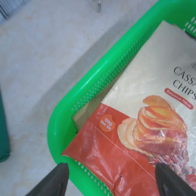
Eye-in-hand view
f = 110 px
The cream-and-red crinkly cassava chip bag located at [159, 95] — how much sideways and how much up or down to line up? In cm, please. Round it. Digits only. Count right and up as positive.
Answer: [+8, +2]
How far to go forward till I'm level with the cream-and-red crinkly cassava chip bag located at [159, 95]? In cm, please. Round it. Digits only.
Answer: 10
